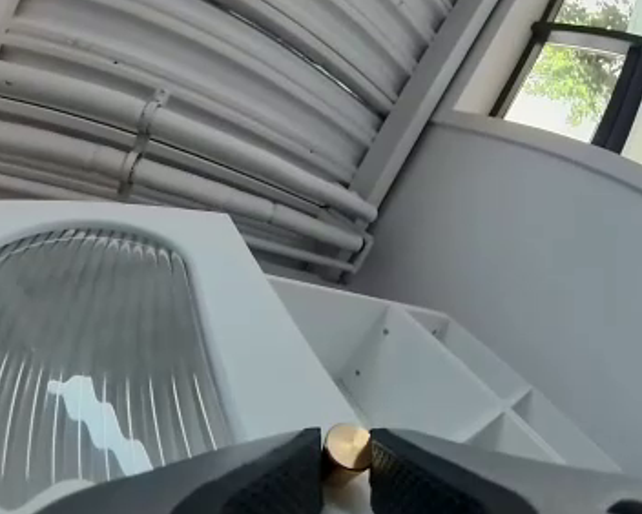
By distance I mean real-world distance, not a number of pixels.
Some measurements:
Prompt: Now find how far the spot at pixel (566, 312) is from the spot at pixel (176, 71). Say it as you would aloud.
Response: one hundred seventy-three centimetres

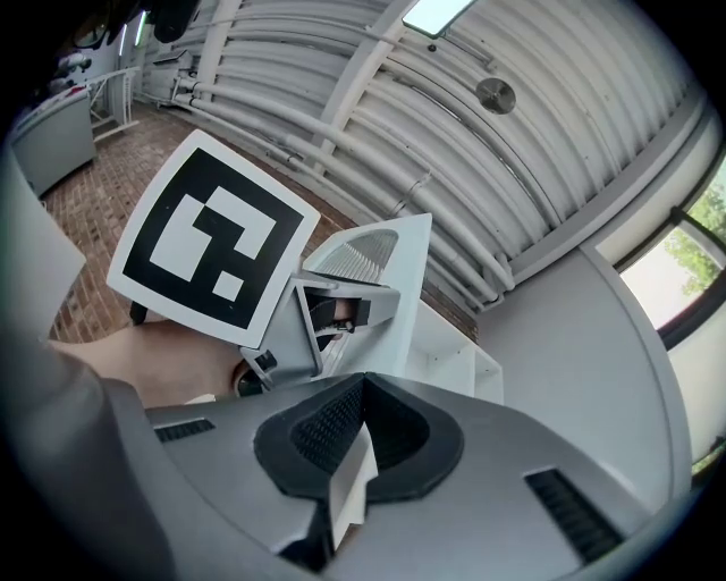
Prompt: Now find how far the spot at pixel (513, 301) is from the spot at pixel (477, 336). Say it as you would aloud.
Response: forty-three centimetres

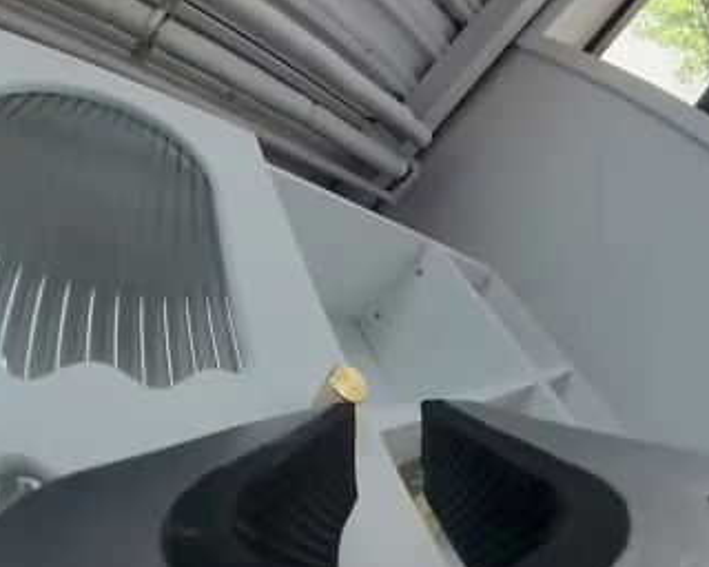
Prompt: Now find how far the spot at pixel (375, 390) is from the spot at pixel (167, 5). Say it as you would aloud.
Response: one hundred three centimetres

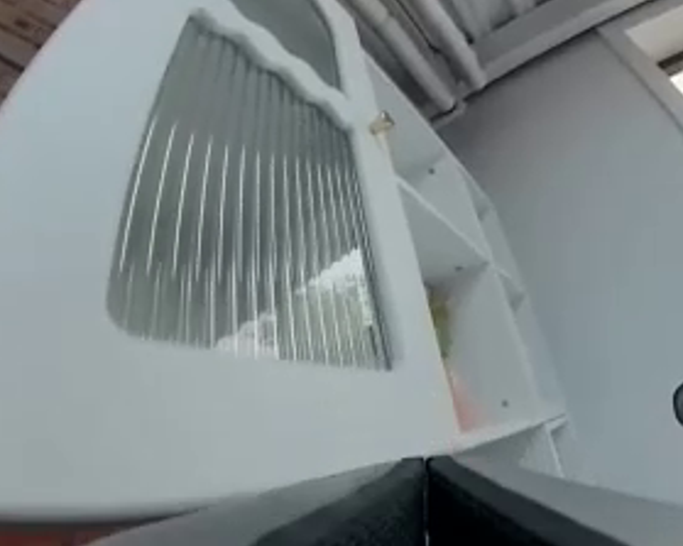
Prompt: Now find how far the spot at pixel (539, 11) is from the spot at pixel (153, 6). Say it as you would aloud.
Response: one hundred eighty-seven centimetres

